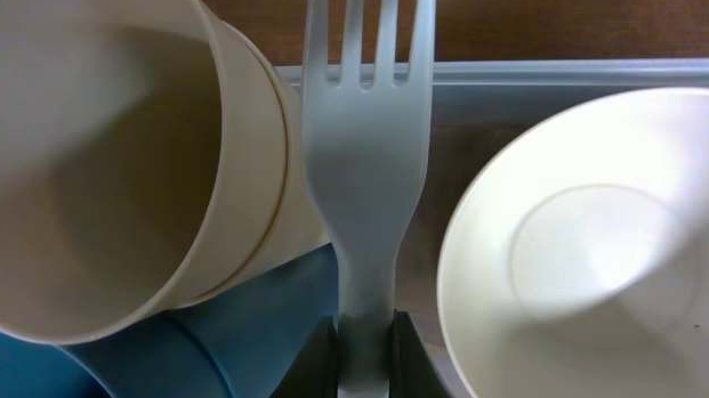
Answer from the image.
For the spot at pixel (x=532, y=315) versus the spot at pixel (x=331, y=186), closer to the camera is the spot at pixel (x=331, y=186).
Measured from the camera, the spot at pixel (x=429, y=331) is 26 centimetres away.
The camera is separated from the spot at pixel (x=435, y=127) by 25 centimetres.
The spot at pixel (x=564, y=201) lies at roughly 21 centimetres from the camera.
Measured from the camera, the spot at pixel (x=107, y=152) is 13 centimetres away.
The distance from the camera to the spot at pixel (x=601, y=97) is 16 centimetres.
